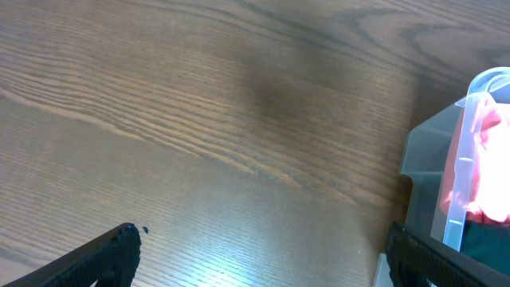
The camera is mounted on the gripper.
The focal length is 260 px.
Operator: Move the jaws to point at the dark garment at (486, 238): how far each way in centimetres? Count right and up as positive.
Robot: (17.5, -7.7)
Operator: would 5 cm of forward travel leave the gripper short of the dark garment
Reply YES or NO.
Robot: YES
